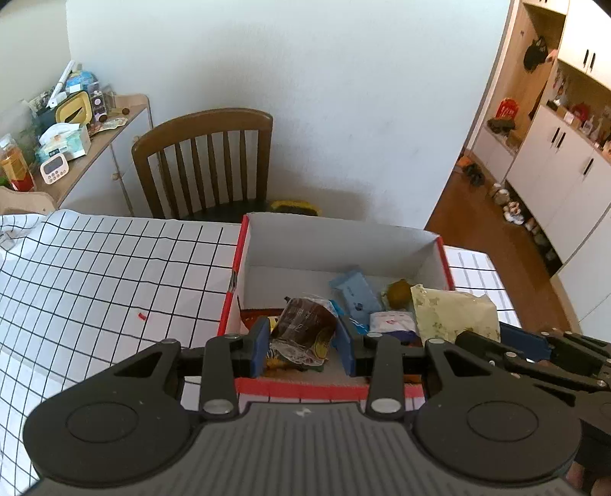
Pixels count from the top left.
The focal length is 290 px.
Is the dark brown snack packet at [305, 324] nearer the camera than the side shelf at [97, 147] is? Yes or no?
Yes
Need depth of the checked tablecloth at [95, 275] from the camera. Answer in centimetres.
Maybe 39.5cm.
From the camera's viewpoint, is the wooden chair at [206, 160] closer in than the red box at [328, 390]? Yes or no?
No
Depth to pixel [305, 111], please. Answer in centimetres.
I'd say 94.3cm.
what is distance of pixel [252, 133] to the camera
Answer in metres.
Maybe 0.871m.
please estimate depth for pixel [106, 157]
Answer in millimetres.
Pixel [106, 157] sits about 649mm away.
